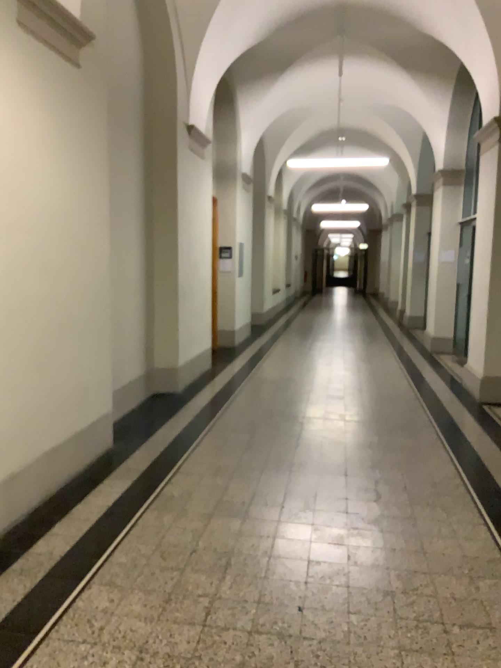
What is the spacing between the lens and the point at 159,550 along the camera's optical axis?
9.69ft

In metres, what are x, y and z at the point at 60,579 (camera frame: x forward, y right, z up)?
(2.68, -0.90, -1.20)

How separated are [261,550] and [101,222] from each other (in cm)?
266

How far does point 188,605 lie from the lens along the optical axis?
2492 mm

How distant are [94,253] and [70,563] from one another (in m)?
2.20

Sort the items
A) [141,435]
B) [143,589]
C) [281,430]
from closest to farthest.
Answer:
[143,589] → [141,435] → [281,430]

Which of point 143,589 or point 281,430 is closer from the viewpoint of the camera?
point 143,589

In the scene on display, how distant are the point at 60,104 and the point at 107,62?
99 centimetres

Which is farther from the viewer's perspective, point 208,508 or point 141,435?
point 141,435

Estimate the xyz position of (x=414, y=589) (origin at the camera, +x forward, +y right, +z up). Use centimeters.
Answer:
(265, 78, -124)

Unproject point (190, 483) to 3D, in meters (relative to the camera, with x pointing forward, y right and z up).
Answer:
(3.82, -0.40, -1.06)

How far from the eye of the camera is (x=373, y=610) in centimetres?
247

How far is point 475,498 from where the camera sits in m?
3.71

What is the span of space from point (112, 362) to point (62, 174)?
1.62 metres

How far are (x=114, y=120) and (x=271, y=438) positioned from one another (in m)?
2.91

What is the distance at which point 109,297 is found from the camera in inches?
176

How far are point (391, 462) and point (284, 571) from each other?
5.83 ft

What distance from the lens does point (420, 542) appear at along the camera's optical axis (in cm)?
309

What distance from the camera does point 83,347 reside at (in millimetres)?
4043

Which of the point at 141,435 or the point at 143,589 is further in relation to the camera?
the point at 141,435

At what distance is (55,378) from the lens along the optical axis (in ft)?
11.7

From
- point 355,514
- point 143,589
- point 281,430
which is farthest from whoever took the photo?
point 281,430

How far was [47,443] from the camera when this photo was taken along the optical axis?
351 centimetres
